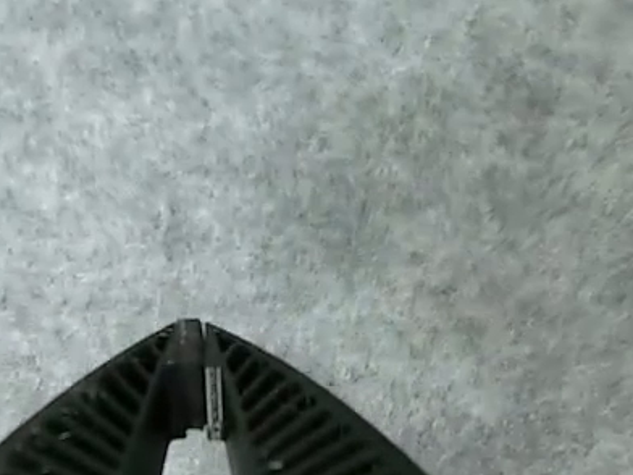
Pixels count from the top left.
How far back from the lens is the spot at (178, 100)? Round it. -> 5 inches
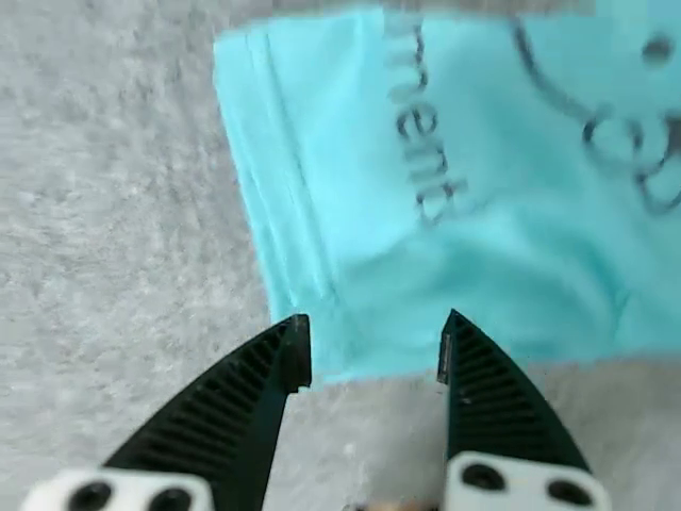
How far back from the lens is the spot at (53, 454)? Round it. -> 9 inches
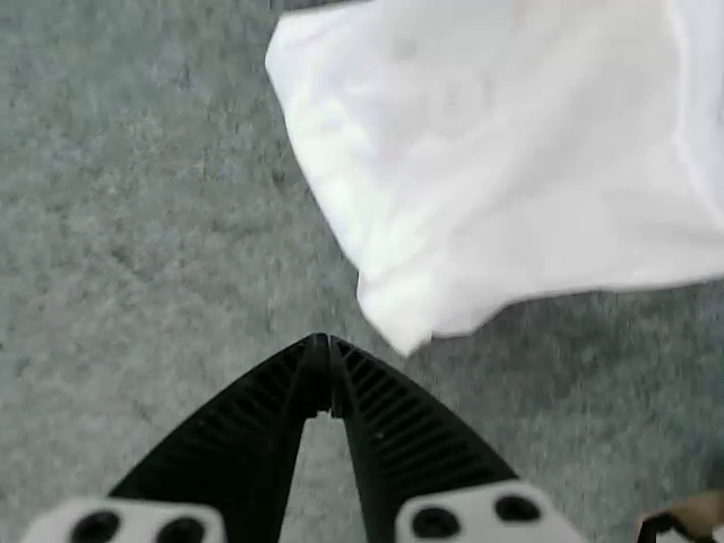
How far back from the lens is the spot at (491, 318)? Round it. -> 9 inches
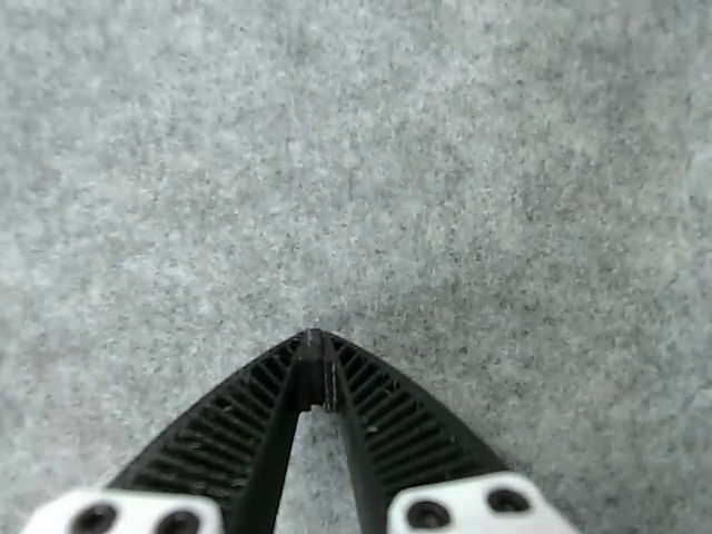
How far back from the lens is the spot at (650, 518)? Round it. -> 5 inches
